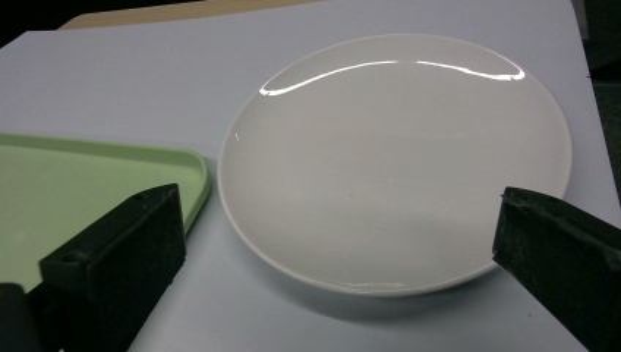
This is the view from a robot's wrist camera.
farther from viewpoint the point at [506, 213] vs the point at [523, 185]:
point at [523, 185]
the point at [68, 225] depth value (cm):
22.9
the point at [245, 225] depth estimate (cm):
17.9
